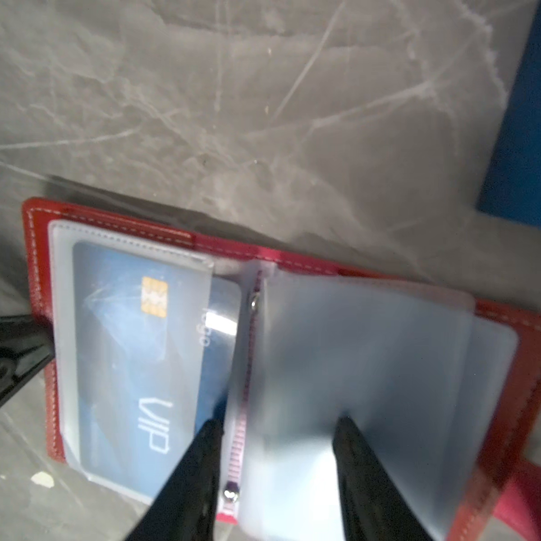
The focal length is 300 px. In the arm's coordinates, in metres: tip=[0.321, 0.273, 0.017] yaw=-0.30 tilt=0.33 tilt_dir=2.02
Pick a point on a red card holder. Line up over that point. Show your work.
Red card holder: pixel (512, 491)
Where the gripper would land: (268, 434)
Offset right in the picture: about 0.070 m
Offset up in the picture: about -0.007 m
Picture right, in the arm's axes = (cos(yaw), sin(yaw)) = (cos(-0.30), sin(-0.30)) = (0.955, -0.296)
Picture up, in the arm's axes = (-sin(yaw), cos(yaw)) = (0.296, 0.955)
Move = offset right * picture right + offset up * picture up = 0.070 * (0.955, -0.296) + (-0.007) * (0.296, 0.955) = (0.065, -0.027) m
Target = tip + move = (0.321, 0.273) + (0.065, -0.027) = (0.386, 0.246) m
Length of the move = sqrt(0.065^2 + (-0.027)^2) = 0.070 m
Lined up to begin with (within 0.02 m)? 0.070 >= 0.02, so no
